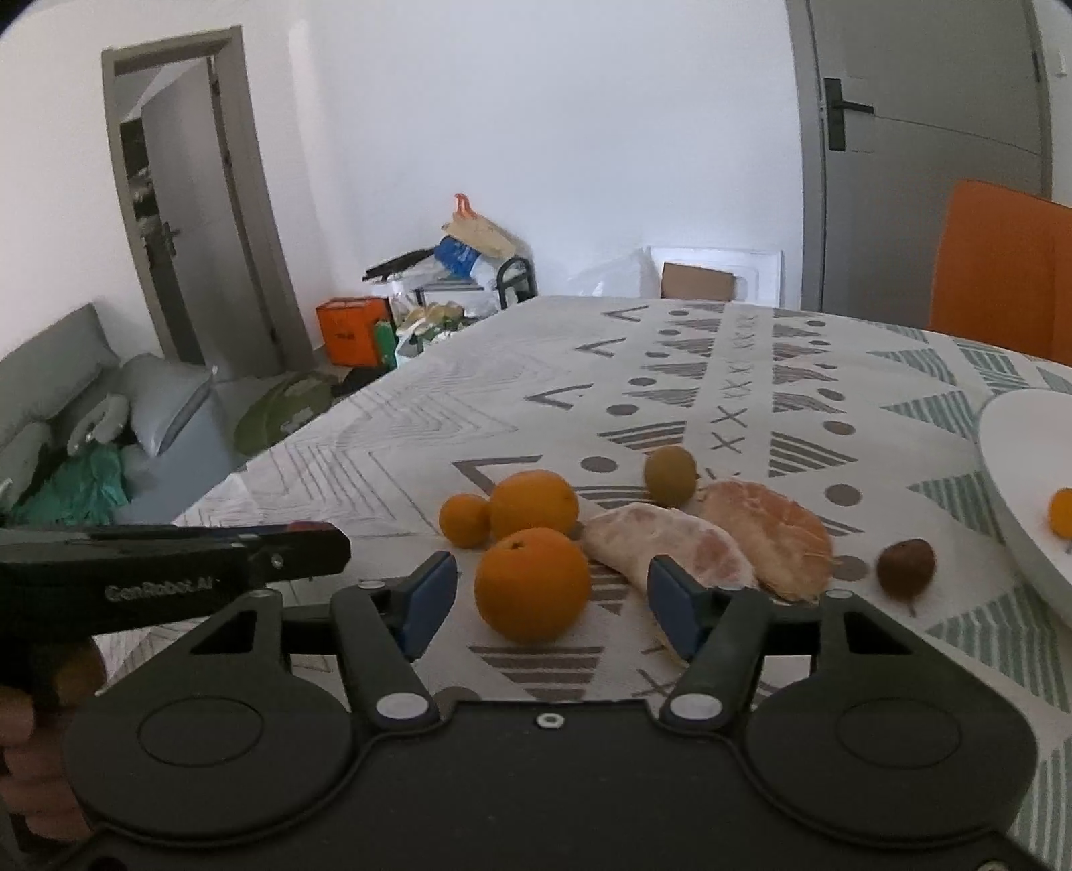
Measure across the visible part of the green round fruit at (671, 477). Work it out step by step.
Real size ~ 2.6 cm
Opposite edges: (643, 477), (699, 477)
Size in the image = 699 - 643 = 56 px
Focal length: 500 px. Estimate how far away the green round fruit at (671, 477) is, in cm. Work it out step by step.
Distance = focal length * real size / size in the image = 500 * 2.6 / 56 = 23.2 cm
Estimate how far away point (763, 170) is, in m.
1.28
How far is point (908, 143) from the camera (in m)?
0.98
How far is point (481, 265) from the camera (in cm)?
169.2
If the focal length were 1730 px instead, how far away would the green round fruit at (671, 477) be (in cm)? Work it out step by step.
Distance = focal length * real size / size in the image = 1730 * 2.6 / 56 = 80.3 cm
